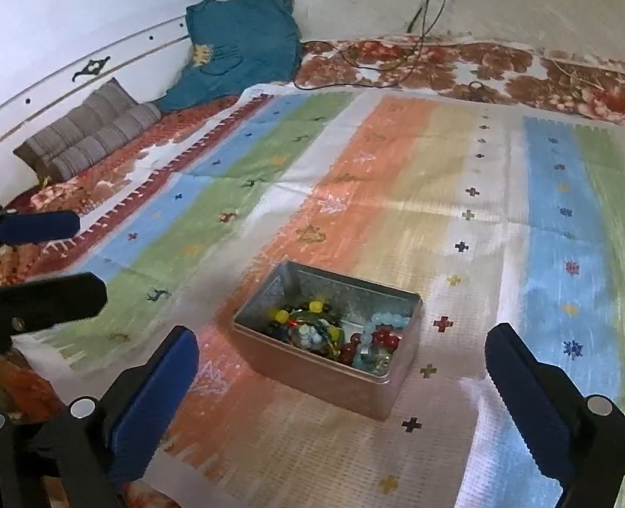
[request] Estimate how far from the lens the spot at (x=174, y=128) is. Tell me briefly.
[reply] Estimated at 86.4 centimeters.
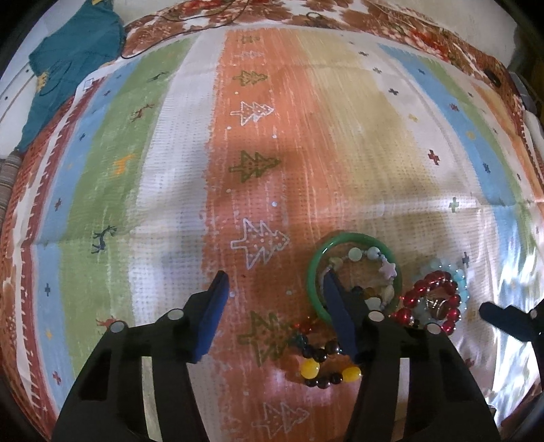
[request] Estimate how far from the lens the spot at (x=266, y=313) is. Tell me briefly.
[reply] Estimated at 13.3 centimeters.
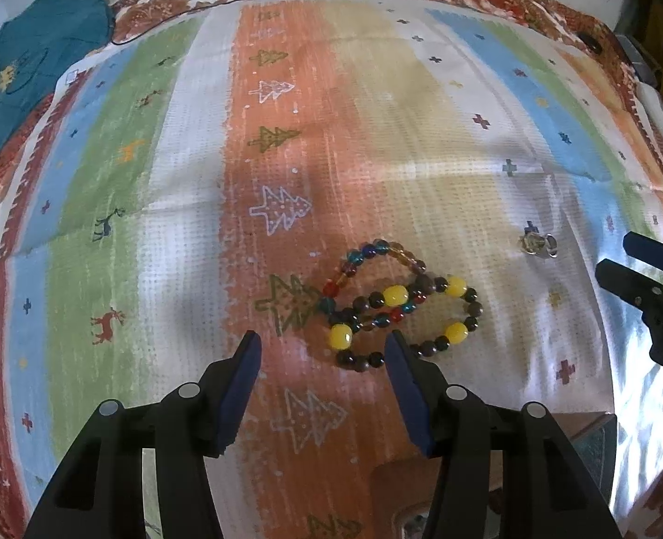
[request] Estimate how far from the lens the spot at (x=338, y=212) is. Tell me briefly.
[reply] Estimated at 18.9 centimeters.
